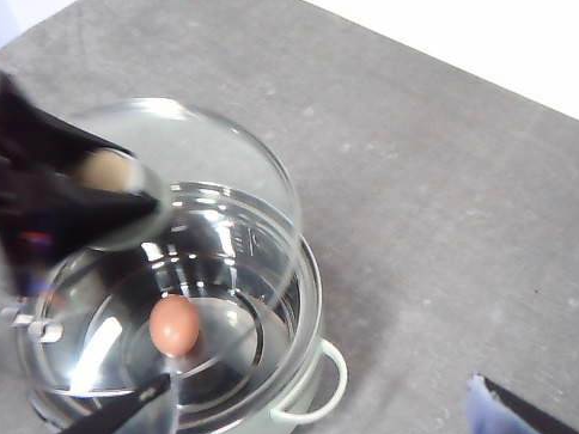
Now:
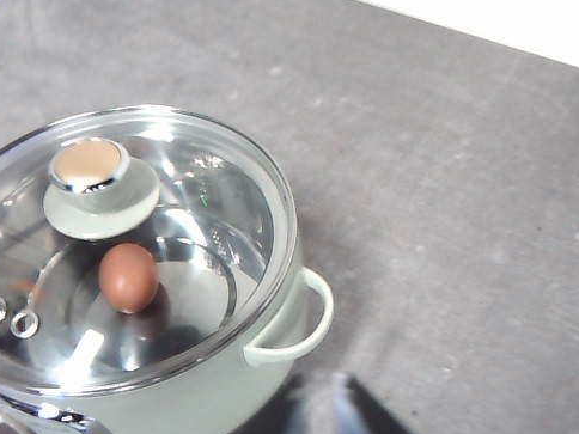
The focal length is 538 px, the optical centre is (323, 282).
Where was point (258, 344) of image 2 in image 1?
[282, 408]
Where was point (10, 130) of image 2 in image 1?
hidden
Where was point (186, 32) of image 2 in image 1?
[228, 64]
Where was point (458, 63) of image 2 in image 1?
[480, 115]
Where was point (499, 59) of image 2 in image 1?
[519, 113]
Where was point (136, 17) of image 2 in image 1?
[182, 44]
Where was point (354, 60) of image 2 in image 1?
[383, 105]
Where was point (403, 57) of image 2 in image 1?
[429, 105]
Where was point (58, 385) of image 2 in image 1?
out of view
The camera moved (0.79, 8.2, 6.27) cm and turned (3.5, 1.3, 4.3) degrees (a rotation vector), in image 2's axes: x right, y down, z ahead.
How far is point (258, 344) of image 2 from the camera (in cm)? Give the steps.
In image 1: (282, 408)
Lens distortion: small
Corrected for the turn = (282, 408) rotated by (-3.5, -1.3, -4.3) degrees = (280, 447)
Disparity in y = 447 - 344 = 103 px
Pixels from centre = 447 - 282 = 165 px
Depth = (focal length * move down - pixels from centre * move ahead) / disparity = (538 * 8.2 - 165 * 6.27) / 103 = (4411.6 - 1034.55) / 103 = 3377.05 / 103 = 32.8 cm
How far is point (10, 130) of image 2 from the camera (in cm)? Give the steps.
In image 1: hidden, so can't triangulate
Depth ≈ 61.2 cm
